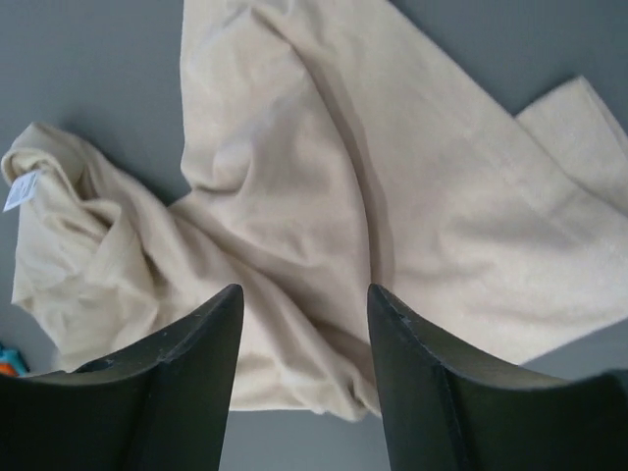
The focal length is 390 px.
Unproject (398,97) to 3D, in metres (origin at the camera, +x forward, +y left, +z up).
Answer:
(0.211, -0.047, 0.078)

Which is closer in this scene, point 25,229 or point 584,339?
point 584,339

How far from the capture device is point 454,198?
0.699 ft

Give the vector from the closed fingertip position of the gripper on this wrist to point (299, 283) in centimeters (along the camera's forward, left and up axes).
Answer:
(10.6, 0.6, -0.9)

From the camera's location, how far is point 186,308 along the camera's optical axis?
11.57 inches

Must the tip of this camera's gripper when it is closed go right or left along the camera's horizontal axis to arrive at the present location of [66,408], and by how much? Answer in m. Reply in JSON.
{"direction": "left", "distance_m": 0.026}

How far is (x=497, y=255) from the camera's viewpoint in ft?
0.688

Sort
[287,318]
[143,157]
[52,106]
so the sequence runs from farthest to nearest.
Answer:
[52,106] > [143,157] > [287,318]

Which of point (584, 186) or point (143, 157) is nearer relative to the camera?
point (584, 186)

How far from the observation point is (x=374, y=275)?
244 millimetres

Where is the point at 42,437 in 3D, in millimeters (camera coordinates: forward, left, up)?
(43, 30, -22)

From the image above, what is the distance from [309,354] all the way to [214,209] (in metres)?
0.109

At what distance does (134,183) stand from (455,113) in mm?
232

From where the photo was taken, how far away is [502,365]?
7.6 cm

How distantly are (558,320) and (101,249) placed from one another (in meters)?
0.294

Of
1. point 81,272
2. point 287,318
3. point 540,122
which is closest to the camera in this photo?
point 540,122

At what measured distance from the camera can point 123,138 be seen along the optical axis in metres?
0.308

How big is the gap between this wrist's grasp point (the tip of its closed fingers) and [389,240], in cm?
10.1

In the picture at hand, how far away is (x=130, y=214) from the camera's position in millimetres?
284

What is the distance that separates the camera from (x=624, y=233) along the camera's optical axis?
181 mm

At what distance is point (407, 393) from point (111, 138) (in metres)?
0.316

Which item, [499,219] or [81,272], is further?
[81,272]

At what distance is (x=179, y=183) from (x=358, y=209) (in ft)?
0.486

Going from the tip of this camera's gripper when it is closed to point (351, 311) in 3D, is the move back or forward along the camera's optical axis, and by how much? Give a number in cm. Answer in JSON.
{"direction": "forward", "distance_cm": 9.0}

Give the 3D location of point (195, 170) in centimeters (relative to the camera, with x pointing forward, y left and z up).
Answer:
(27.8, 8.6, 5.0)

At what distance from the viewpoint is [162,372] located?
0.227 ft
